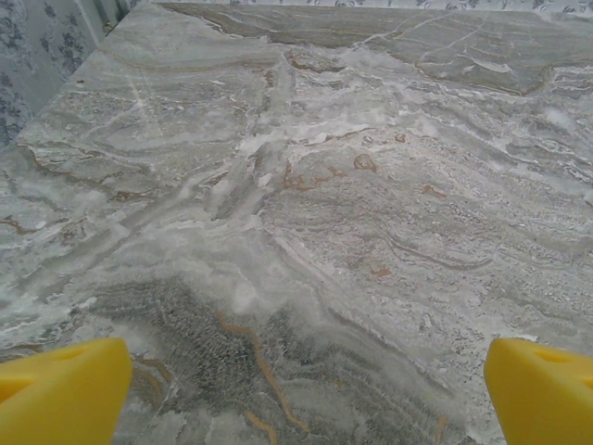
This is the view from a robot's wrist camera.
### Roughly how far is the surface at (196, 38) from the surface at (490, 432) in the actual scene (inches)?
13.8

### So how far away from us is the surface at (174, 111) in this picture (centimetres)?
25.7

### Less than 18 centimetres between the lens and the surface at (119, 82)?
nope

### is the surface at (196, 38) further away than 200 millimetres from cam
yep

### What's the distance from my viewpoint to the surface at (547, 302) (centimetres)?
16.2

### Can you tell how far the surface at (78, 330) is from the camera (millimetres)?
161

